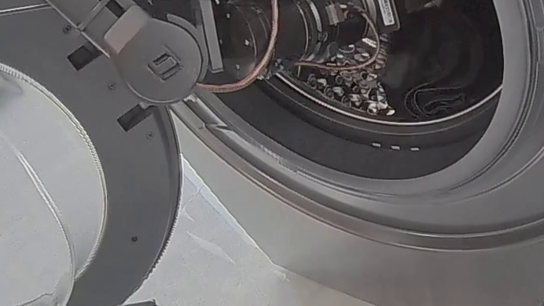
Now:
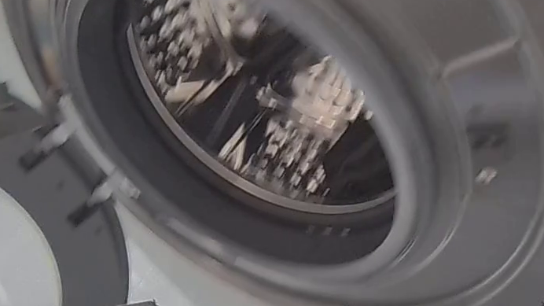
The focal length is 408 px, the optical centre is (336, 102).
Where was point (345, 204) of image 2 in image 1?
[419, 118]
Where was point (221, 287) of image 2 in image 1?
[275, 204]
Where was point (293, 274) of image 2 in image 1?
[358, 189]
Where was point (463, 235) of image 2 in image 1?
out of view
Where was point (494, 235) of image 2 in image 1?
out of view
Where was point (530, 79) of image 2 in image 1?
out of view
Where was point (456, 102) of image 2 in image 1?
out of view
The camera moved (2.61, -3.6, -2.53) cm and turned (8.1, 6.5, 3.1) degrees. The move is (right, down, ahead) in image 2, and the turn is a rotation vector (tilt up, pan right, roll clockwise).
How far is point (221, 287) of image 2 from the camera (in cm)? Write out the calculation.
Match in image 1: (275, 204)
Lens distortion: too large to triangulate
Estimated depth ≈ 46.6 cm
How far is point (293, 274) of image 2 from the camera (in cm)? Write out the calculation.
Match in image 1: (358, 189)
Lens distortion: too large to triangulate
Estimated depth ≈ 37.4 cm
